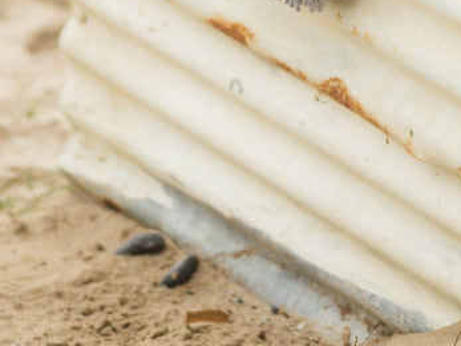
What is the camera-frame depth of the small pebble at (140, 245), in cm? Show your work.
Opposite edges: (115, 249), (166, 245)
True span across the view: about 5.8 cm
Span in pixels = sqrt((166 - 115)^2 + (249 - 245)^2) = 51 px
Focal length: about 4720 px
Depth = focal length * true span / span in pixels = 4720 * 5.8 / 51 = 536.8 cm
